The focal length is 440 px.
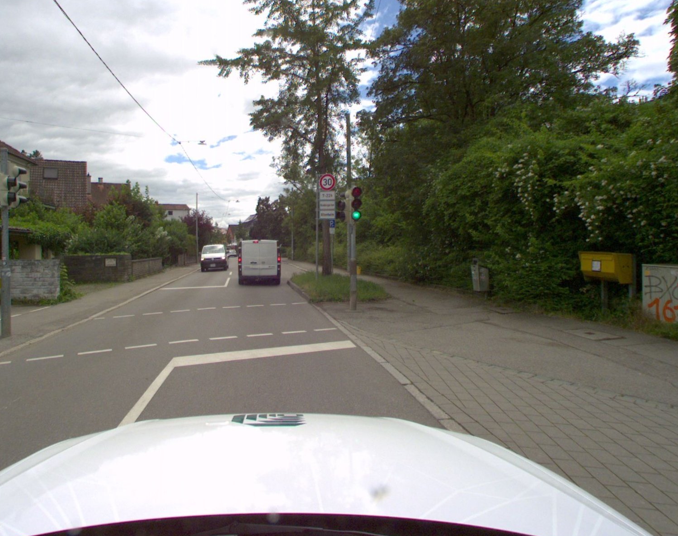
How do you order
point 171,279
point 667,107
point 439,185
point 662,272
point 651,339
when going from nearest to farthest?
point 651,339 < point 662,272 < point 667,107 < point 439,185 < point 171,279

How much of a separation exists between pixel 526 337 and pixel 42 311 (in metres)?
11.0

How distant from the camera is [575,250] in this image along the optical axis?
417 inches

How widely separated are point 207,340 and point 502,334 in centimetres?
530

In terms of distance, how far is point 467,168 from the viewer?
12307 mm

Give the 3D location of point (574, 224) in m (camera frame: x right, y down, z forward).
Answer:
(4.96, -0.97, 10.59)

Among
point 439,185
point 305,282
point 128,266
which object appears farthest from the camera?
point 128,266

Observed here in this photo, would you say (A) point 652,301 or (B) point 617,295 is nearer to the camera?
(A) point 652,301

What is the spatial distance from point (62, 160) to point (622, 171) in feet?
141

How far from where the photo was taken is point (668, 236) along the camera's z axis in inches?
356

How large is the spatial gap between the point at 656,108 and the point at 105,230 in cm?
2219

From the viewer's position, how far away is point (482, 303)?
1203 cm

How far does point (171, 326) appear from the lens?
27.7 feet

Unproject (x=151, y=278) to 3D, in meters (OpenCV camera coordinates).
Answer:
(-10.41, 0.59, 22.69)

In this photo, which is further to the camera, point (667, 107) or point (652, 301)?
point (667, 107)

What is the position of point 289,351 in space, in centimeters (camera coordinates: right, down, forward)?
(-80, 123, 660)

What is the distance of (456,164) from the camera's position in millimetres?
12429

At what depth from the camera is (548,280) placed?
1060 cm

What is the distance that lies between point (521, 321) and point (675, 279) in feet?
8.23

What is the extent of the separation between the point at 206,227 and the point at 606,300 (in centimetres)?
4979

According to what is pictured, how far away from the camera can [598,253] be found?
9705mm

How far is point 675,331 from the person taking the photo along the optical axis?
8194 mm
